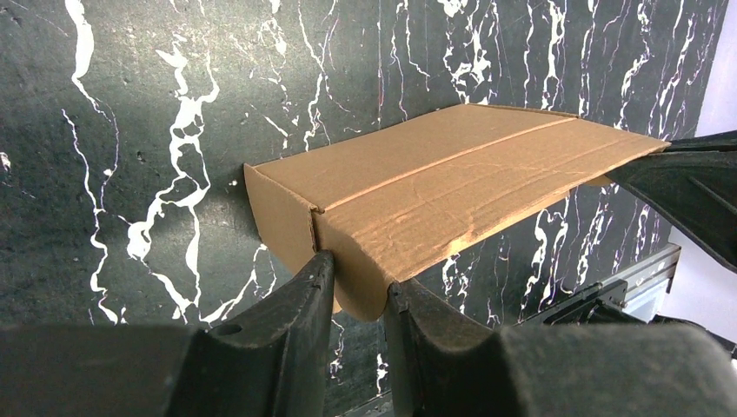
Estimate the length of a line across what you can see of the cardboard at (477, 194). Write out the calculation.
Actual size ≈ 21.6 cm
Edges: (274, 252), (663, 142)
Apparent size = sqrt((663 - 274)^2 + (252 - 142)^2) = 404 px
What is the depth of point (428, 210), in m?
0.142
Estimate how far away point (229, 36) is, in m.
0.195
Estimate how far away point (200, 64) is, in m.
0.192
